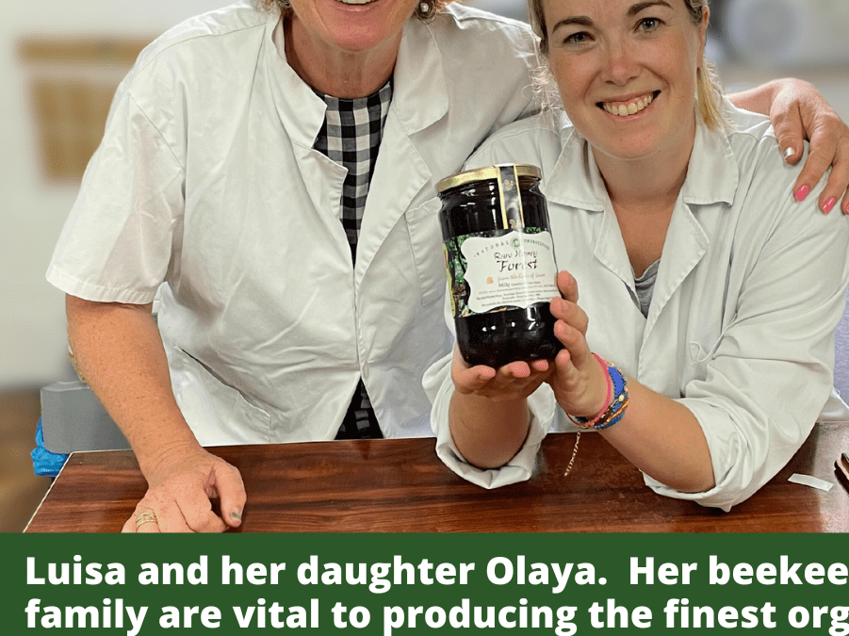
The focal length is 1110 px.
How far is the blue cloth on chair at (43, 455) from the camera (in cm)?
172.6
